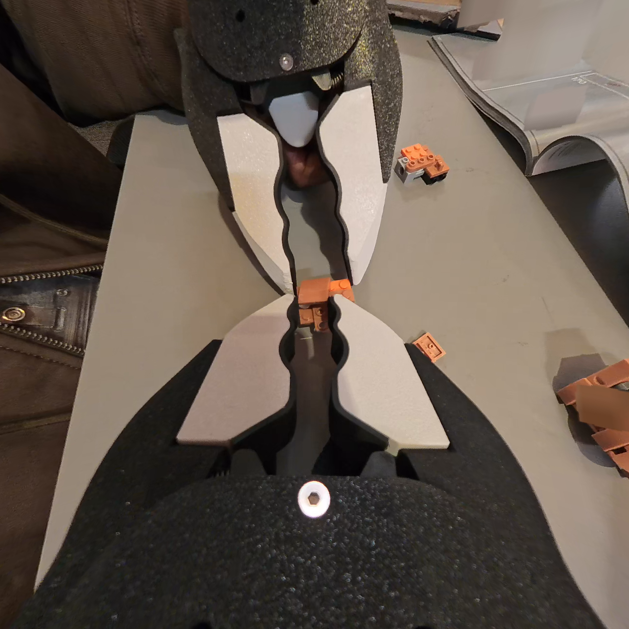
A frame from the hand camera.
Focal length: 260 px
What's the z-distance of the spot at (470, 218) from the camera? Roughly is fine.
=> 20 centimeters.
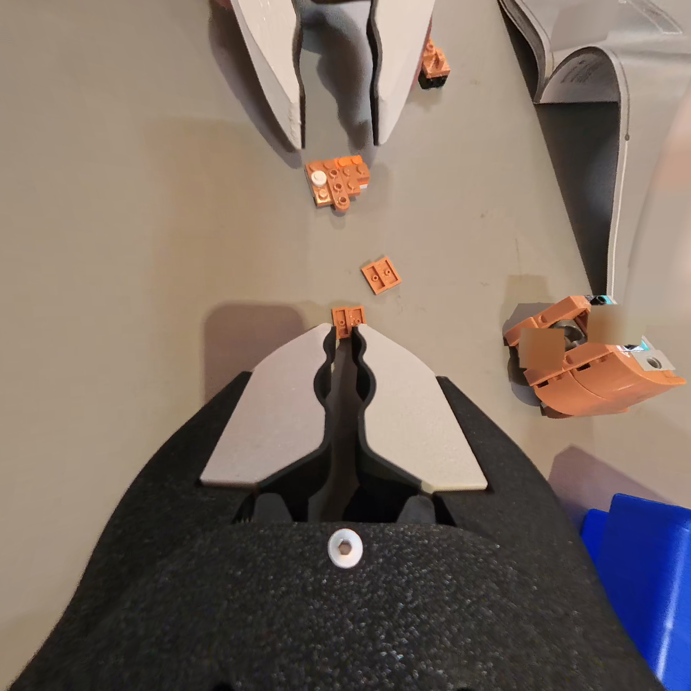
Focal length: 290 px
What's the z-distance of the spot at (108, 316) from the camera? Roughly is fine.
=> 13 centimeters.
